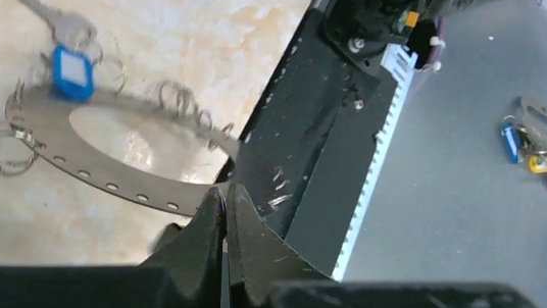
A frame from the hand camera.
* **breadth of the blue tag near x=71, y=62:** 2.1 cm
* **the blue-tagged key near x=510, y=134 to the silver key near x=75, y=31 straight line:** 48.9 cm
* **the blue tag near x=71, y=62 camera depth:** 24.9 cm
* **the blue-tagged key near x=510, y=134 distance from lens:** 50.8 cm
